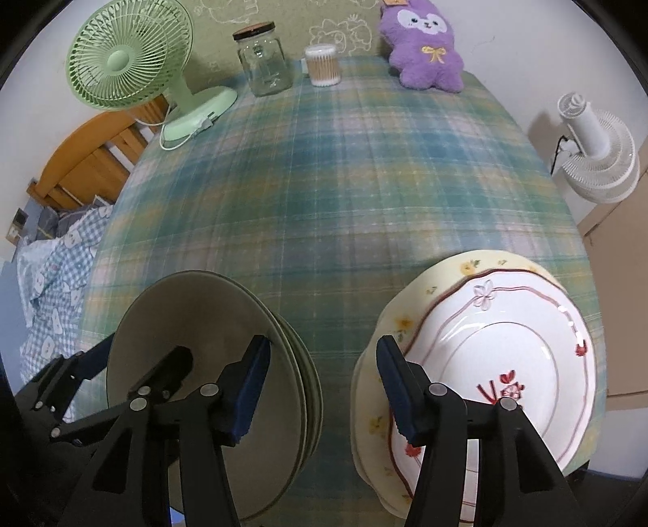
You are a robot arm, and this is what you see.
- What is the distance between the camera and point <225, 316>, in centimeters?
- 13.0 centimeters
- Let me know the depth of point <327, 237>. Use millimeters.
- 226 millimeters
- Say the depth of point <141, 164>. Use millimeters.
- 346 millimeters
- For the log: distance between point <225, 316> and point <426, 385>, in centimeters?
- 10.6 centimeters
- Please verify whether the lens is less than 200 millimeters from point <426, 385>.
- yes
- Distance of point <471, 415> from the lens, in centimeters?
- 6.4 centimeters
